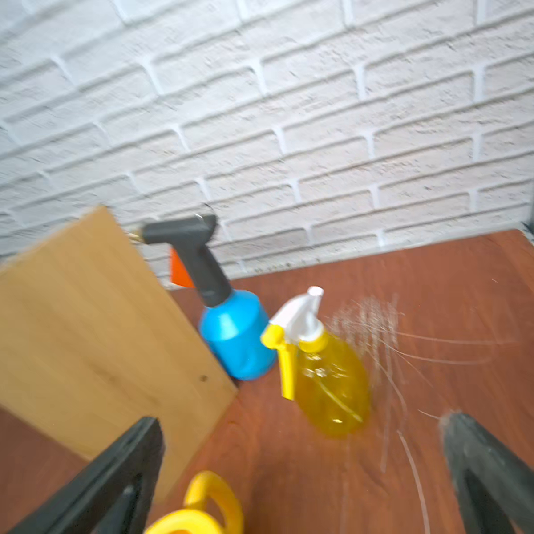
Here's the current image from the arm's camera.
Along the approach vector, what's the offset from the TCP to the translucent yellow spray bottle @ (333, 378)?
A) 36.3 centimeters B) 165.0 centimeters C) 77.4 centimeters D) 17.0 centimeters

D

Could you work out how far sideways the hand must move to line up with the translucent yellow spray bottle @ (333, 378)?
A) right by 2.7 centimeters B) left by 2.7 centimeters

A

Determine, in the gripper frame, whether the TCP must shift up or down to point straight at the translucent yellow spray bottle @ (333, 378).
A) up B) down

B

